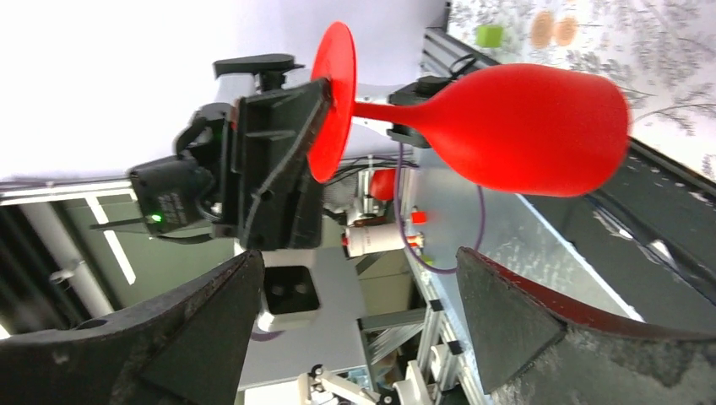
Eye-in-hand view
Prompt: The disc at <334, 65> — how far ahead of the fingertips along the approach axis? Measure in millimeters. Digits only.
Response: 84

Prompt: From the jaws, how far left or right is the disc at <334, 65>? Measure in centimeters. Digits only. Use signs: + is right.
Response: -1.2

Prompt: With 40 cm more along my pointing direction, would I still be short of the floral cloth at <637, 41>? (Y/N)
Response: N

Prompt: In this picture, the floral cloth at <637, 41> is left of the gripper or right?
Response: right

